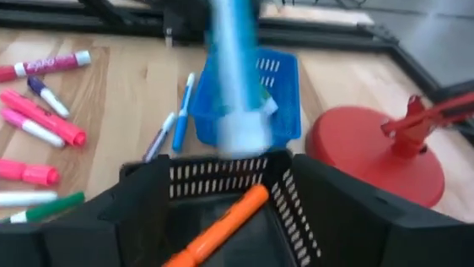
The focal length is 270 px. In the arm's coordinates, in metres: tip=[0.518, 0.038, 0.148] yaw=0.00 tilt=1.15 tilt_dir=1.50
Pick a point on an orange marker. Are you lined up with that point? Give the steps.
Orange marker: pixel (222, 224)
Going straight down, the gripper lands at: (232, 162)
Offset right in the picture ≈ 0.025 m, after correcting for the viewing angle (in raw pixels, the point is left of the landing spot)
Offset up in the picture ≈ 0.037 m, after correcting for the viewing angle (in raw pixels, the point is below the landing spot)
Picture right, in the arm's axes = (cos(yaw), sin(yaw)) = (cos(0.00), sin(0.00)) = (1.000, 0.000)
Picture up, in the arm's axes = (-sin(yaw), cos(yaw)) = (0.000, 1.000)
Move = offset right × picture right + offset up × picture up = 0.025 × (1.000, 0.000) + 0.037 × (0.000, 1.000) = (0.025, 0.037) m
Goal = tip + move = (0.518, 0.038) + (0.025, 0.037) = (0.543, 0.075) m
Distance to move = √(0.025² + 0.037²) = 0.045 m
Lined up (within 0.02 m)? 0.045 ≥ 0.02, so no
